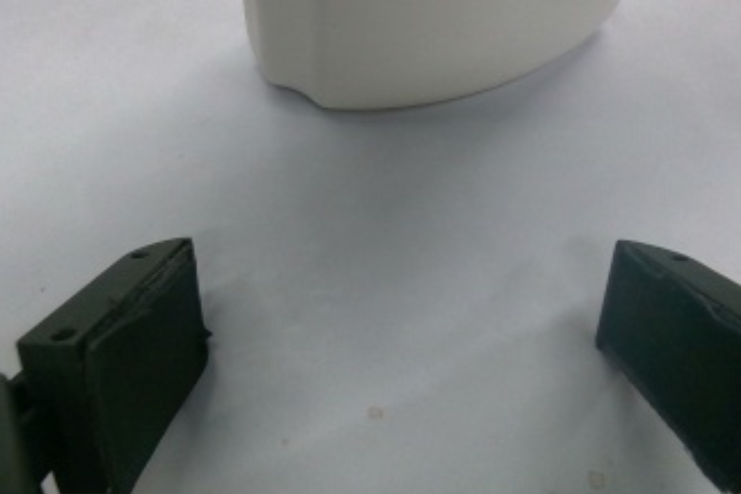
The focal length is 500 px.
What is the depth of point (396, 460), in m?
0.093
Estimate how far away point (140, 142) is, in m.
0.121
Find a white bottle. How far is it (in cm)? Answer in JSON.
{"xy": [371, 53], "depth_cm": 11.1}
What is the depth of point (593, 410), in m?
0.097
